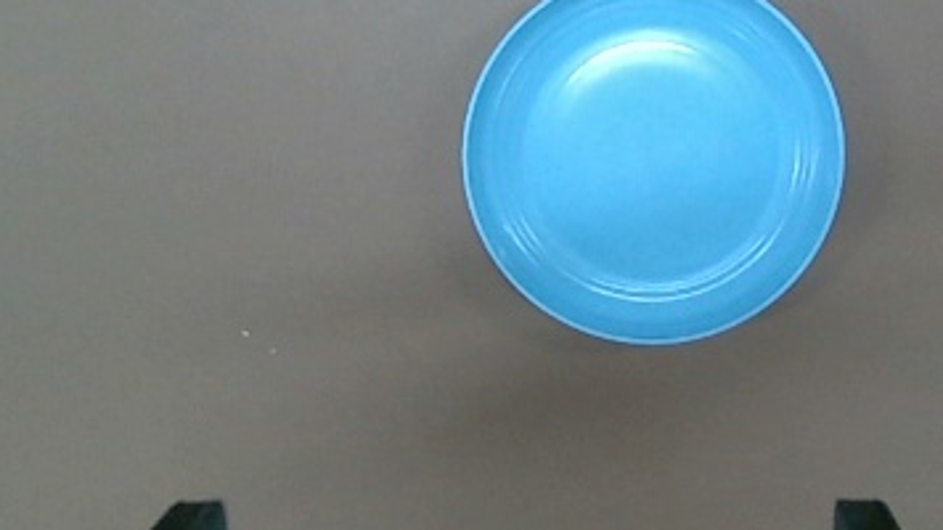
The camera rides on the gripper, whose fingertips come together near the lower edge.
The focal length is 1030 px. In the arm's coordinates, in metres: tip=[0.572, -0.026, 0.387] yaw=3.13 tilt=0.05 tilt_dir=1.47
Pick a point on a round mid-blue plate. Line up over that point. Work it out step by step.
Round mid-blue plate: at (652, 149)
Going straight down, the gripper lands at: (583, 154)
Error right in the image ≈ 0.037 m
Error up in the image ≈ 0.001 m
Image right, in the arm's axes = (cos(yaw), sin(yaw)) = (cos(3.13), sin(3.13)) = (-1.000, 0.012)
Image up, in the arm's axes = (-sin(yaw), cos(yaw)) = (-0.012, -1.000)
Move = error right × image right + error up × image up = 0.037 × (-1.000, 0.012) + 0.001 × (-0.012, -1.000) = (-0.037, -0.001) m
New position = tip + move = (0.572, -0.026) + (-0.037, -0.001) = (0.535, -0.027) m
Distance to move = √((-0.037)² + (-0.001)²) = 0.037 m
Lined up to begin with (within 0.02 m)? 0.037 ≥ 0.02, so no
